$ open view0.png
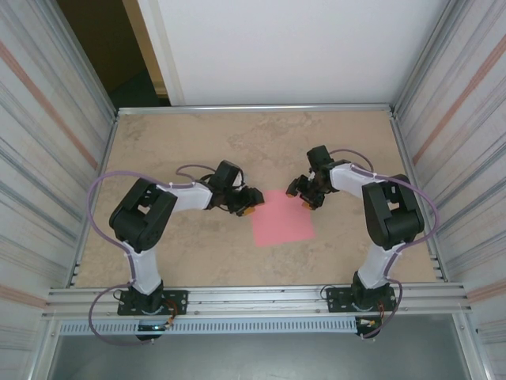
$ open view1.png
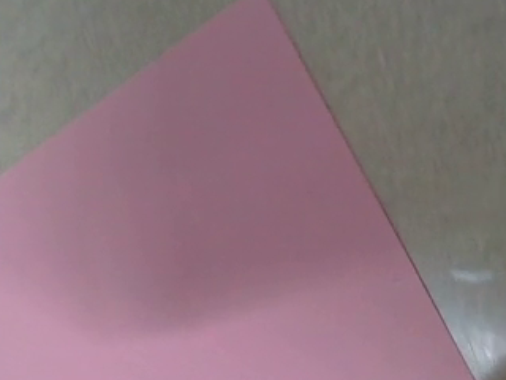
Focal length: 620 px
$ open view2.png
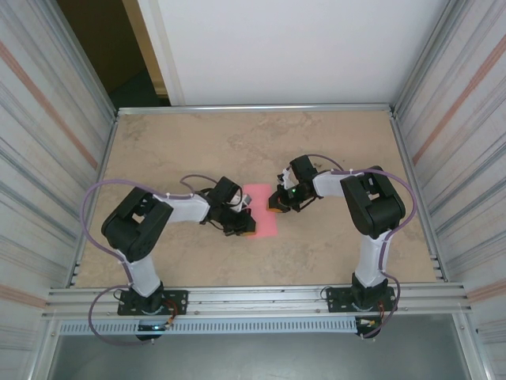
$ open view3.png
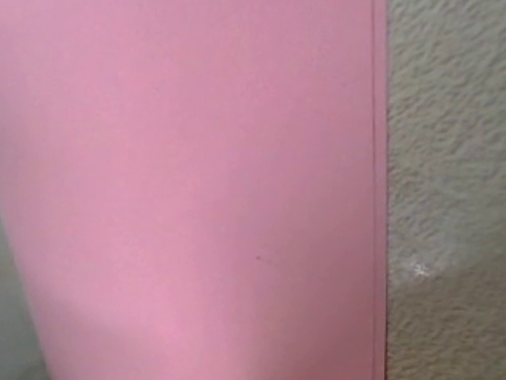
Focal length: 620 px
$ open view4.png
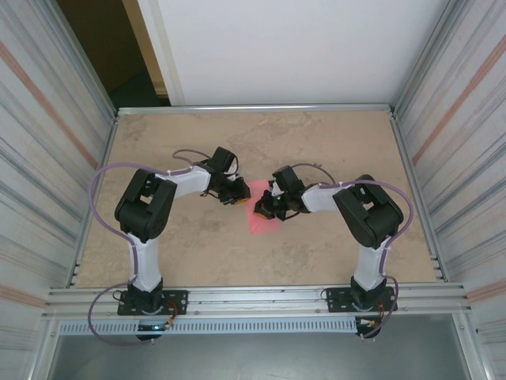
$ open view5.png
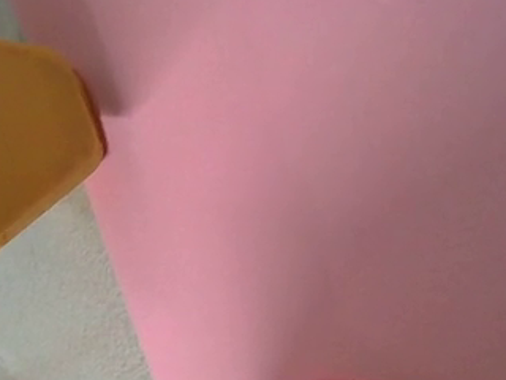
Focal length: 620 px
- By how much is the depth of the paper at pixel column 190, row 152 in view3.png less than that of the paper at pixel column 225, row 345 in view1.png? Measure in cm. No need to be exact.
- 2cm
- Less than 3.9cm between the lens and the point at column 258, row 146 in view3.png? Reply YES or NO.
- NO
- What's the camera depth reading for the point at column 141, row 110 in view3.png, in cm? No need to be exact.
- roughly 8cm
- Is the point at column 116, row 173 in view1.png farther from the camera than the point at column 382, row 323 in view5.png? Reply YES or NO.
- YES
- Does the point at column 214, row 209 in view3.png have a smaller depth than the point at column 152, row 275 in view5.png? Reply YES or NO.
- YES
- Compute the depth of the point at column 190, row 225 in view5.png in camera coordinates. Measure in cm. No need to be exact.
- roughly 9cm
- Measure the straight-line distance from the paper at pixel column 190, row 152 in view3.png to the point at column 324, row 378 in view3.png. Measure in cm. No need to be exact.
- roughly 3cm
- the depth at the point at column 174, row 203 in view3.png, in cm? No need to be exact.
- roughly 8cm
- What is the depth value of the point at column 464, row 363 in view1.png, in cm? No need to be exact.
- roughly 8cm
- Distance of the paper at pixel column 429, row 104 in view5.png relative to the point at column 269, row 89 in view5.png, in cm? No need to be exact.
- roughly 2cm
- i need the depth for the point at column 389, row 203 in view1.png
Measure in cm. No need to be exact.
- roughly 8cm
